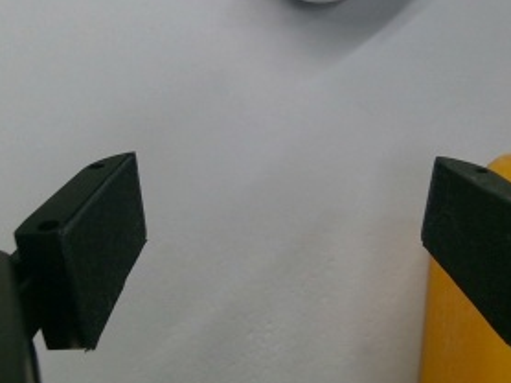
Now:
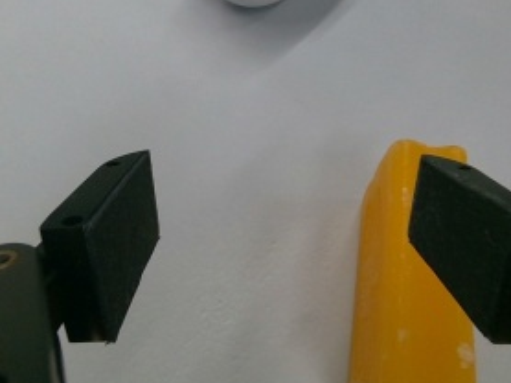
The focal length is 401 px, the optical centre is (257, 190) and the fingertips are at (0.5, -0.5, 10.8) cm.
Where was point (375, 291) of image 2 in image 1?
[469, 329]
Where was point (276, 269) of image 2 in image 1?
[334, 291]
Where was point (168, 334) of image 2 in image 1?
[208, 354]
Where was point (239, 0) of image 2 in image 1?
out of view
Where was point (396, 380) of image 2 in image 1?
out of view
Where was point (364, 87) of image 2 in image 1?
[437, 96]
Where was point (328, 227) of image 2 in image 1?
[393, 248]
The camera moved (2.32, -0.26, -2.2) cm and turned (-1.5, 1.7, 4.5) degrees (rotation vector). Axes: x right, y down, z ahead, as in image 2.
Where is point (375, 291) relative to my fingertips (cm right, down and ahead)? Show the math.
In image 1: (469, 329)
Lens distortion: small
Corrected for the turn = (469, 329) rotated by (1.5, -1.7, -4.5) degrees = (462, 299)
Shift in x = 462 - 375 = 87 px
Pixels from centre = 462 - 257 = 205 px
Depth = (focal length · move right - pixels from centre · move ahead) / shift = (401 · 2.32 - 205 · (-2.2)) / 87 = (930.32 - (-451)) / 87 = 1381.32 / 87 = 15.9 cm
Right of the camera = (x - centre x) · depth / focal length = (375 - 257) · 15.9 / 401 = 4.7 cm
Down from the camera = (y - centre y) · depth / focal length = (291 - 190) · 15.9 / 401 = 4.0 cm
Offset = (right, down, depth) - fingertips = (4.7, 4.0, 15.9) - (0.5, -0.5, 10.8) = (4.2, 4.5, 5.1) cm
Between the fingers? no
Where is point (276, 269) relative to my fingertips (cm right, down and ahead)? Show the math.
In image 1: (334, 291)
Lens distortion: small
Corrected for the turn = (334, 291) rotated by (1.5, -1.7, -4.5) degrees = (328, 274)
Shift in x = 328 - 276 = 52 px
Pixels from centre = 328 - 257 = 71 px
Depth = (focal length · move right - pixels from centre · move ahead) / shift = (401 · 2.32 - 71 · (-2.2)) / 52 = (930.32 - (-156.2)) / 52 = 1086.52 / 52 = 20.9 cm
Right of the camera = (x - centre x) · depth / focal length = (276 - 257) · 20.9 / 401 = 1.0 cm
Down from the camera = (y - centre y) · depth / focal length = (269 - 190) · 20.9 / 401 = 4.1 cm
Offset = (right, down, depth) - fingertips = (1.0, 4.1, 20.9) - (0.5, -0.5, 10.8) = (0.5, 4.6, 10.1) cm
Between the fingers? no
